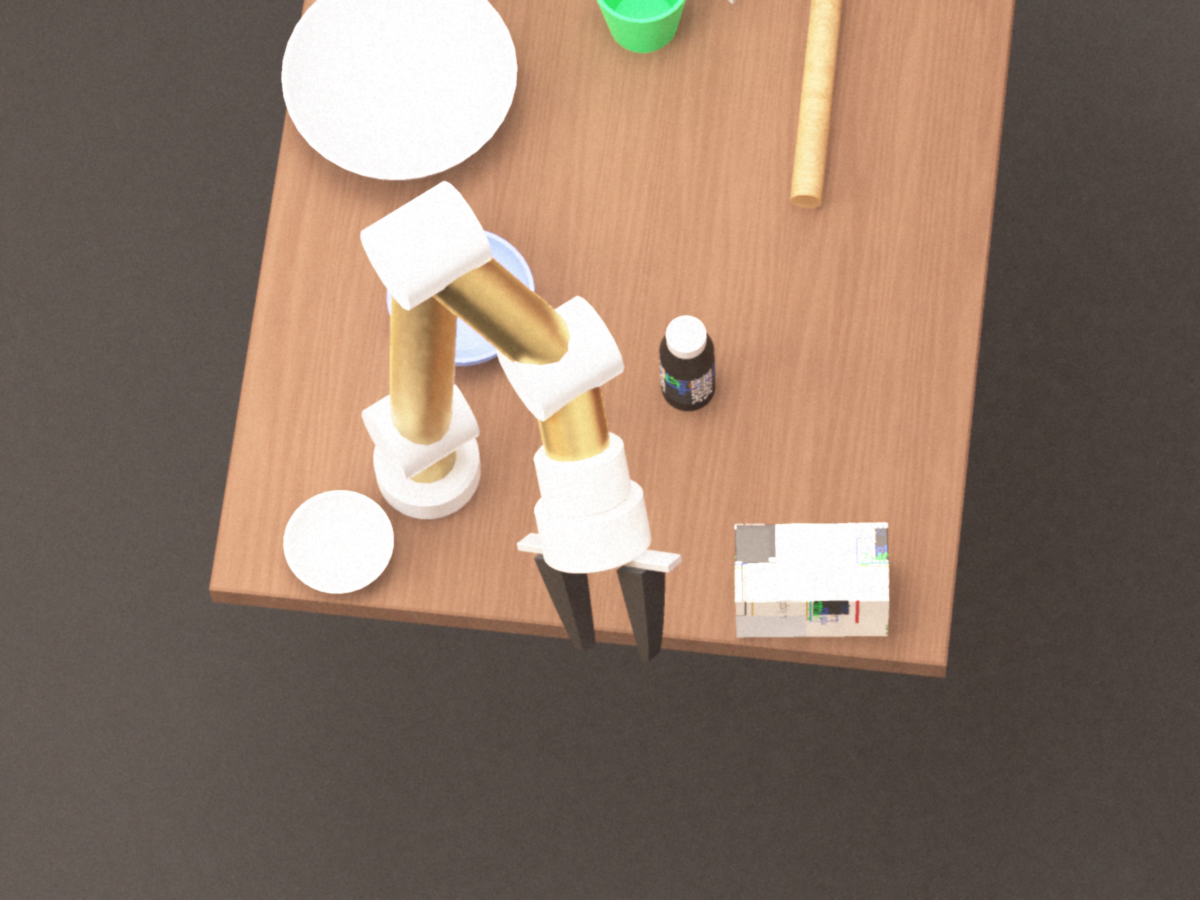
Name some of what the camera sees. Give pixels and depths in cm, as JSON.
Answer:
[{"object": "box", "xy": [811, 580], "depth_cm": 396.4}, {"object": "bowl", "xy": [399, 82], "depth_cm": 421.8}]

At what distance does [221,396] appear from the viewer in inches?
191.07

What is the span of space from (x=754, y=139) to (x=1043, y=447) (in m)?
0.720

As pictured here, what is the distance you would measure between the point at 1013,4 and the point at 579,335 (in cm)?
71.9

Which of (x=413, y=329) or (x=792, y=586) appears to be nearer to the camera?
(x=413, y=329)

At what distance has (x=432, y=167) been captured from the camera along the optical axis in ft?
13.661

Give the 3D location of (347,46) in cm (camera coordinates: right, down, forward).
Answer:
(-20.3, -32.5, 421.9)

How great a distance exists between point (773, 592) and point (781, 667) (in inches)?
30.64

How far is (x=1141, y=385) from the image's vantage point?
4.827m

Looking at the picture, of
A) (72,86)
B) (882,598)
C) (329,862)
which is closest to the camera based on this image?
(882,598)

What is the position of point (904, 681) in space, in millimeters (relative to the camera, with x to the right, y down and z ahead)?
(274, 208, 4725)

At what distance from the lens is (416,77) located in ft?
13.843

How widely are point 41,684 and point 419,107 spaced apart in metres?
0.813

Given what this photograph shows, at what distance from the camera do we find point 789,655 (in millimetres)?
4039

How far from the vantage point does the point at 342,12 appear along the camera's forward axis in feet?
13.807

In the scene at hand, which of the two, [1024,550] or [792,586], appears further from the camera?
[1024,550]

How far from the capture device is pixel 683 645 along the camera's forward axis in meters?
4.048

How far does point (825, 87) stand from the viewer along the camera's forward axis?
4182 mm
